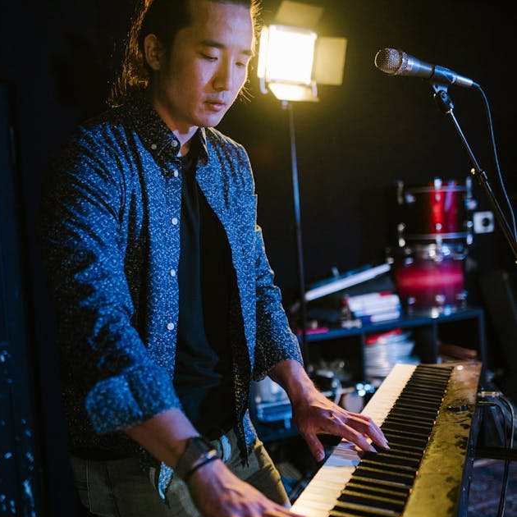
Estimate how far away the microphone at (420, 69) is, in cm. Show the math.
Edges: (376, 53), (476, 86)
Actual size across the line of sight ≈ 26.1 cm
Size in the image = √((476 - 376)² + (86 - 53)²) = 105 px
Focal length ≈ 600 px
Depth = focal length × actual size / size in the image = 600 × 26.1 / 105 = 149.1 cm
